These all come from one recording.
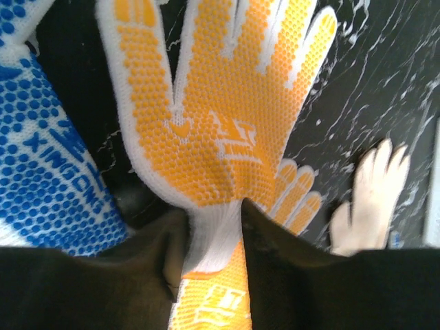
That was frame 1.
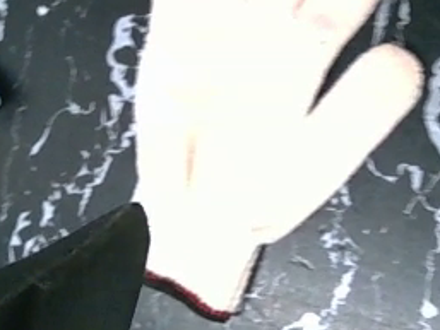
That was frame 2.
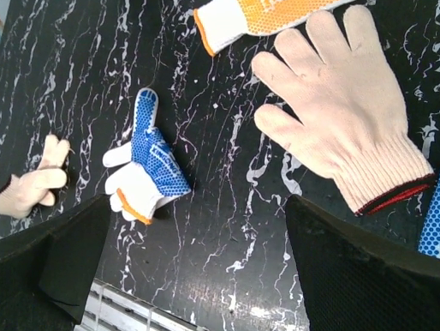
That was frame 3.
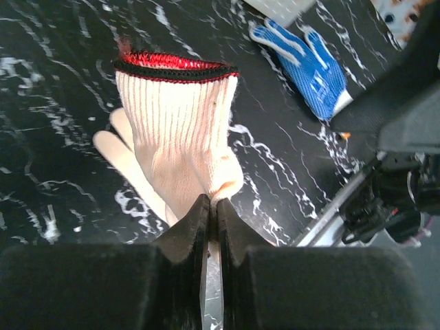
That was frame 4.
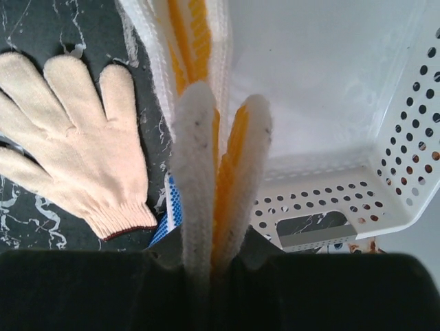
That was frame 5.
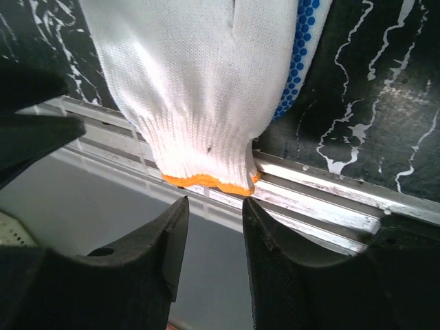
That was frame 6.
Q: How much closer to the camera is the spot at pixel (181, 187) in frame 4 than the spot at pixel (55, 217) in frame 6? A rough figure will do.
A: 33cm.
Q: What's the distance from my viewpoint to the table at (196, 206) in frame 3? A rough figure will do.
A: 41cm.
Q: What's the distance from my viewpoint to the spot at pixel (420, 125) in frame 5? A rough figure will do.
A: 25cm.
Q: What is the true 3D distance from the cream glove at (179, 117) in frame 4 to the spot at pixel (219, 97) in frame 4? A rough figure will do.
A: 2cm.
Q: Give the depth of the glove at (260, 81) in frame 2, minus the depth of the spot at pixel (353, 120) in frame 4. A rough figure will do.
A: 10cm.
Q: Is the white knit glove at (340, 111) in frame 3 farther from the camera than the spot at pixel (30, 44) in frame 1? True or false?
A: True.
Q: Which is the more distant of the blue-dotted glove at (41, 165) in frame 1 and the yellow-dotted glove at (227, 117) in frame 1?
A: The yellow-dotted glove.
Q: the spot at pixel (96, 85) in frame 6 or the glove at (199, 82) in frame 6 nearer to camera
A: The glove at (199, 82) in frame 6.
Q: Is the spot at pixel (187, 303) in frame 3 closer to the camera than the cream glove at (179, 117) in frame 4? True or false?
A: False.
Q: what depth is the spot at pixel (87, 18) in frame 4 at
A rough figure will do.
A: 33cm.
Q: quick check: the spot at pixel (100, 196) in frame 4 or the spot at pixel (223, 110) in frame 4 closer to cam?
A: The spot at pixel (223, 110) in frame 4.
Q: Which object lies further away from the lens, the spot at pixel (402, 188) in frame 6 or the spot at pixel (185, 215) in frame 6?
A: The spot at pixel (402, 188) in frame 6.
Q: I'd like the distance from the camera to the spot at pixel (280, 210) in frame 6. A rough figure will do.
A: 22cm.
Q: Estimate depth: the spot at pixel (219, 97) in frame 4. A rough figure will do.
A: 14cm.
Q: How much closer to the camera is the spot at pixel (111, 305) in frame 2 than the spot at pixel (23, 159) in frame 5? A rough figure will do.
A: 12cm.
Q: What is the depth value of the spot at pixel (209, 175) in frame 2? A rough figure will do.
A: 33cm.
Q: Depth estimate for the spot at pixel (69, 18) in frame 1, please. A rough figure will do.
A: 12cm.
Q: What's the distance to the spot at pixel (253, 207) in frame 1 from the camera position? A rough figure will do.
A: 13cm.
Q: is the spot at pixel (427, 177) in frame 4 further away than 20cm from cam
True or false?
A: True.
